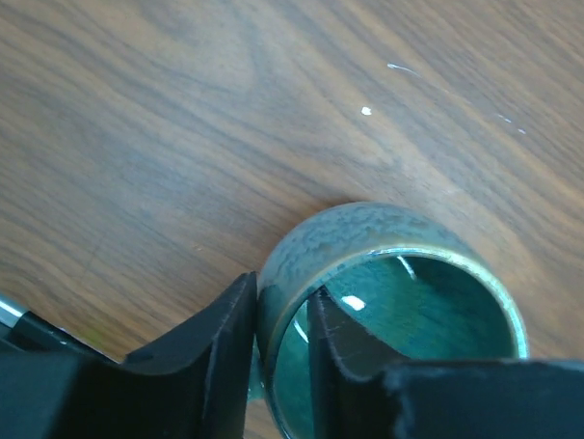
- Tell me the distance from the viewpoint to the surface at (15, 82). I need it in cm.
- 18.7 cm.
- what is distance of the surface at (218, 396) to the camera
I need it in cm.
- 8.0 cm.
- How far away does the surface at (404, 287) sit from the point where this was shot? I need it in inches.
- 7.7 in.
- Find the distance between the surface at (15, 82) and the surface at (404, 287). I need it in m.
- 0.220 m.
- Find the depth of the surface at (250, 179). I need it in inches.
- 7.8 in.
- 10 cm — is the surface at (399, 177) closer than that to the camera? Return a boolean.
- False
